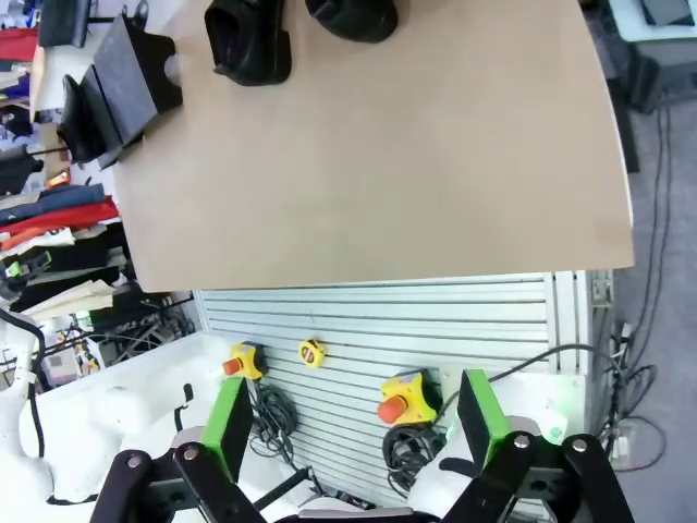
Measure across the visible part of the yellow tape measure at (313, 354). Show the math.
Real span ≈ 5.9 cm
Endpoints: (301, 342), (321, 362)
Apparent span = sqrt((321 - 301)^2 + (362 - 342)^2) = 28 px
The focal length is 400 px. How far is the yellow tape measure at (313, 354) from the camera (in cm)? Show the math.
Depth = focal length * real span / apparent span = 400 * 5.9 / 28 = 84.3 cm
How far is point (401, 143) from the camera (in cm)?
42.9
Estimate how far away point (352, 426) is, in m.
0.838
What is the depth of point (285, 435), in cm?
97.4
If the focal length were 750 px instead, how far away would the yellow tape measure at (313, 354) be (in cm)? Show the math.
Depth = focal length * real span / apparent span = 750 * 5.9 / 28 = 158.0 cm
